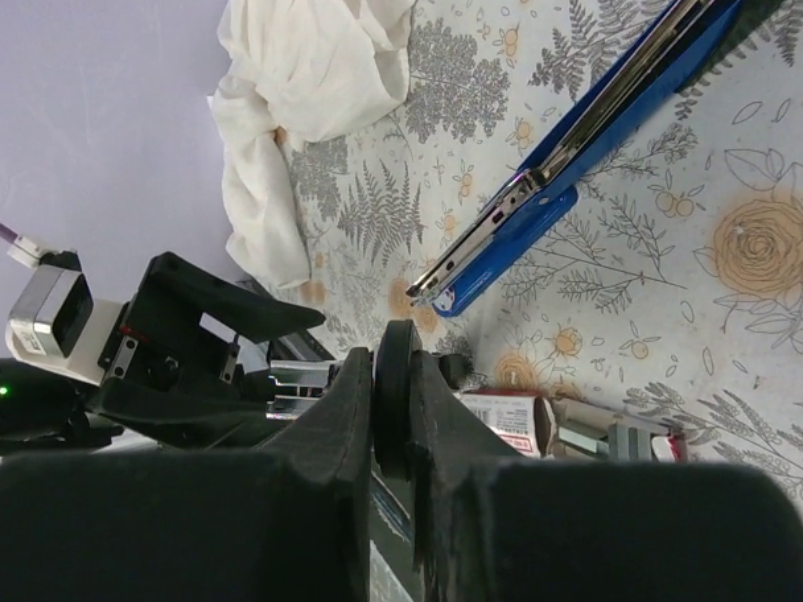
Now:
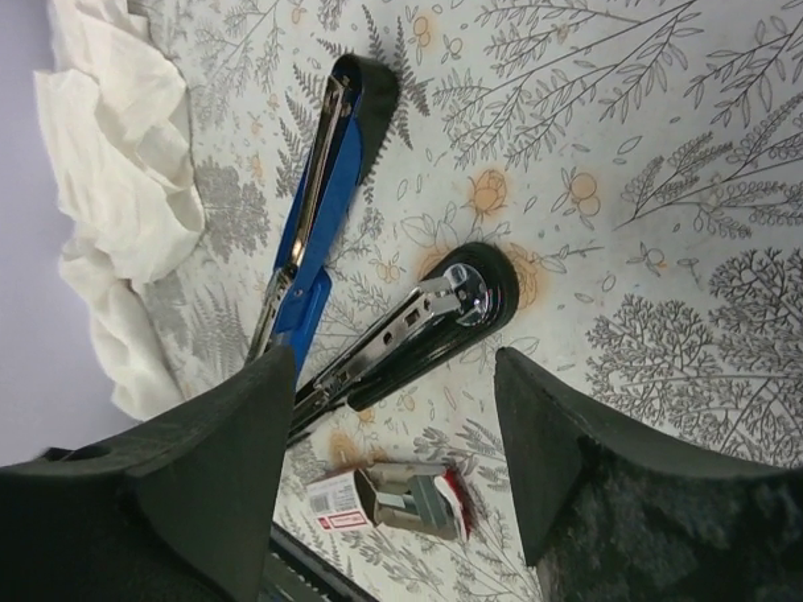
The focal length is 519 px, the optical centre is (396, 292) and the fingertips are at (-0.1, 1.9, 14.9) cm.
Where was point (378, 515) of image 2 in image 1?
[550, 448]
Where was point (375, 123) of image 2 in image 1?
[750, 17]
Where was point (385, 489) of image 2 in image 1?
[573, 428]
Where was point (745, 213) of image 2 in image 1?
out of view
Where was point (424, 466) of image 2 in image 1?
[636, 420]
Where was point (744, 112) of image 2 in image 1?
out of view
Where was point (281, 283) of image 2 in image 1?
[524, 185]
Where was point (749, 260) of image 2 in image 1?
out of view
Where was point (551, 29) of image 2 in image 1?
out of view
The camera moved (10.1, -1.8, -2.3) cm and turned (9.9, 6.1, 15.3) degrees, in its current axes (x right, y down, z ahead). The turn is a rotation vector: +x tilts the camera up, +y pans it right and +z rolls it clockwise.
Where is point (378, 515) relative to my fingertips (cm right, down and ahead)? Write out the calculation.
Match in image 1: (550, 448)
Lens distortion: small
Without the rotation = (550, 448) rotated by (-9.9, -6.1, -15.3) degrees = (548, 503)
Shift in x = 548 - 378 = 170 px
Pixels from centre = 548 - 396 = 152 px
Depth = (focal length · move right - pixels from centre · move ahead) / shift = (519 · 10.1 - 152 · (-2.3)) / 170 = (5241.9 - (-349.6)) / 170 = 5591.5 / 170 = 32.9 cm
Right of the camera = (x - centre x) · depth / focal length = (378 - 396) · 32.9 / 519 = -1.1 cm
Down from the camera = (y - centre y) · depth / focal length = (515 - 292) · 32.9 / 519 = 14.1 cm
Offset = (right, down, depth) - fingertips = (-1.1, 14.1, 32.9) - (-0.1, 1.9, 14.9) = (-1.0, 12.2, 18.0) cm
Between the fingers? no
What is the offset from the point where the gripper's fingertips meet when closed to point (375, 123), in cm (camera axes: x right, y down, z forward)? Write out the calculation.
Match in image 1: (750, 17)
Lens distortion: small
Without the rotation = (750, 17) rotated by (-9.9, -6.1, -15.3) degrees = (590, 70)
Shift in x = 590 - 375 = 215 px
Pixels from centre = 590 - 396 = 194 px
Depth = (focal length · move right - pixels from centre · move ahead) / shift = (519 · 10.1 - 194 · (-2.3)) / 215 = (5241.9 - (-446.2)) / 215 = 5688.1 / 215 = 26.5 cm
Right of the camera = (x - centre x) · depth / focal length = (375 - 396) · 26.5 / 519 = -1.1 cm
Down from the camera = (y - centre y) · depth / focal length = (123 - 292) · 26.5 / 519 = -8.6 cm
Offset = (right, down, depth) - fingertips = (-1.1, -8.6, 26.5) - (-0.1, 1.9, 14.9) = (-1.0, -10.5, 11.6) cm
Between the fingers? no
